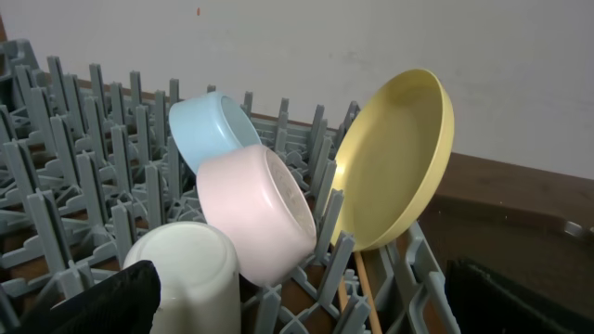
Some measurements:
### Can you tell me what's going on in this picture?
Several pastel cups and a yellow plate or shallow dish sit in a grey pronged dish rack on a dark brown surface, with dark gripper tips showing at the lower edges.

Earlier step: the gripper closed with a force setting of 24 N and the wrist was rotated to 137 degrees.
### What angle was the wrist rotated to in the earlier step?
The wrist was rotated to 137 degrees.

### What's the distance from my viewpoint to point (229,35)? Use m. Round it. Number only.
0.54

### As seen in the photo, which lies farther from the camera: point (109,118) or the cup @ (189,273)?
point (109,118)

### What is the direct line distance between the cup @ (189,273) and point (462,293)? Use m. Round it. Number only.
0.12

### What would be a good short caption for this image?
Pastel dishes in a grey rack

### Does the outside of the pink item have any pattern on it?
No, it looks smooth and plain pink.

